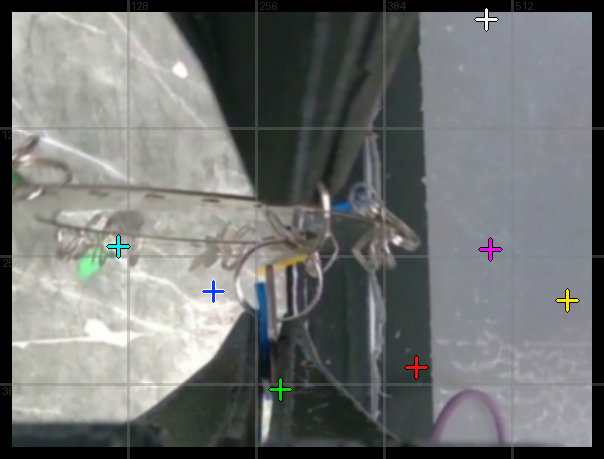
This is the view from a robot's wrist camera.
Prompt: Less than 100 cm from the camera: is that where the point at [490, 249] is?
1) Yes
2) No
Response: 1

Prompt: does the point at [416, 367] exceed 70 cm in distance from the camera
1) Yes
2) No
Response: 2

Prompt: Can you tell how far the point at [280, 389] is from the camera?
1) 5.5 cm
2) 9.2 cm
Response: 2

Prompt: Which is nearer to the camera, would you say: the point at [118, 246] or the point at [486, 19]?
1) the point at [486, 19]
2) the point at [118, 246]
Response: 2

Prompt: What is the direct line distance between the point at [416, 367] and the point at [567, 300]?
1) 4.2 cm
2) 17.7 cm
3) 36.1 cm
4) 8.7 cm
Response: 2

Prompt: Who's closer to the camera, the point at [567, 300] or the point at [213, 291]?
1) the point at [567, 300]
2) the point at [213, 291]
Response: 2

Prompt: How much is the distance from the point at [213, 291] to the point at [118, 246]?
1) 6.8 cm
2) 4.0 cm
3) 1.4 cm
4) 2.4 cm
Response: 1

